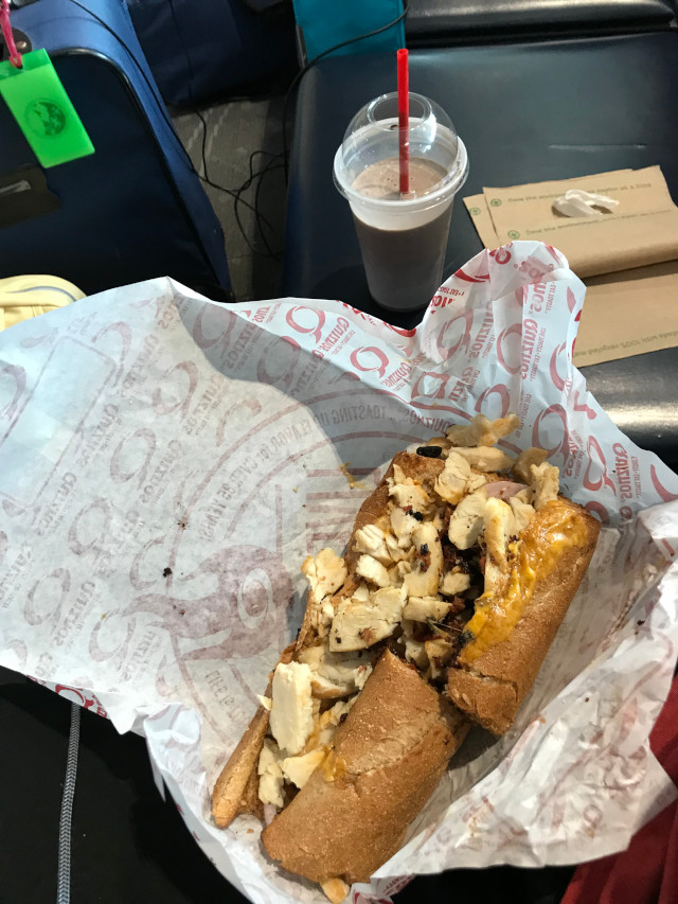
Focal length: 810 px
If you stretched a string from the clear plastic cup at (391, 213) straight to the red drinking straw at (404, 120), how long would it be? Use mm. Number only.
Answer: 64
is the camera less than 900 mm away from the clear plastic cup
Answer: Yep
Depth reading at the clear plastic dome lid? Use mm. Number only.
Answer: 614
